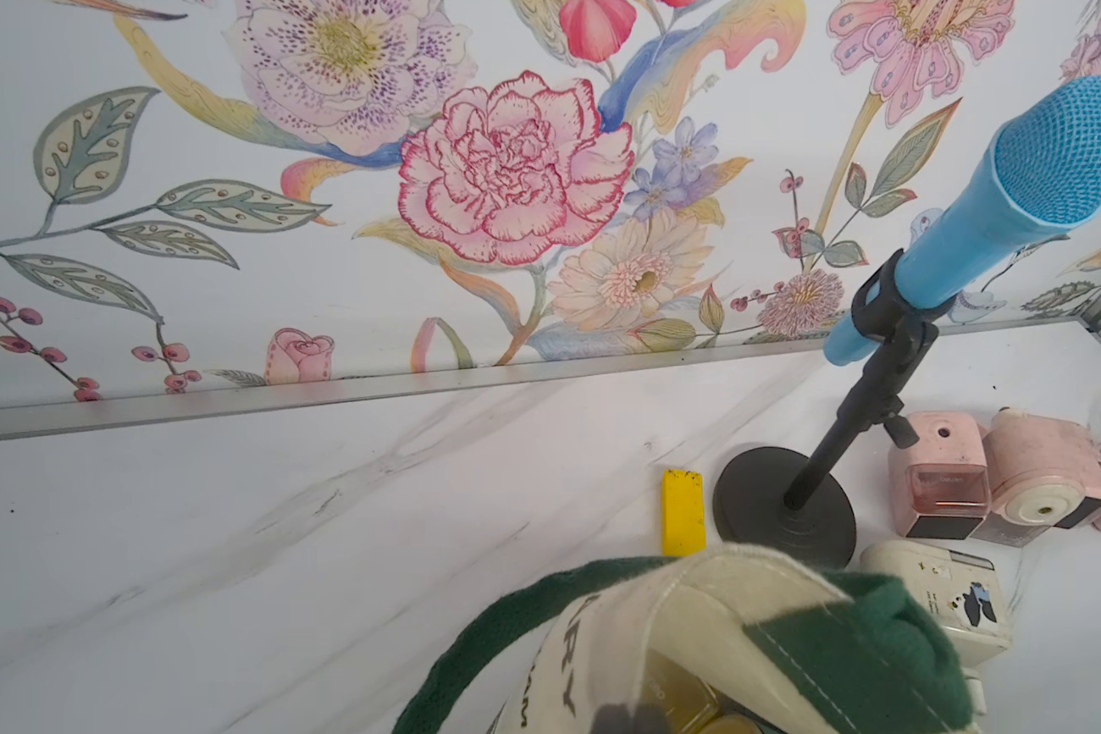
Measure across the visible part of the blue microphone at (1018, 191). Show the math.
Real size ≈ 4.1 cm
Endpoints: (988, 147), (1049, 237)
Apparent size = sqrt((1049 - 988)^2 + (237 - 147)^2) = 109 px
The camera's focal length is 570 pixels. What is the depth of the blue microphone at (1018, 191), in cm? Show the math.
Depth = focal length * real size / apparent size = 570 * 4.1 / 109 = 21.4 cm
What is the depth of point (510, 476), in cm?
42.0
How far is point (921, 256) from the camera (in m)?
0.294
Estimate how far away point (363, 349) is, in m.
0.446
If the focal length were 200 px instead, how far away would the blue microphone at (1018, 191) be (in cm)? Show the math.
Depth = focal length * real size / apparent size = 200 * 4.1 / 109 = 7.5 cm
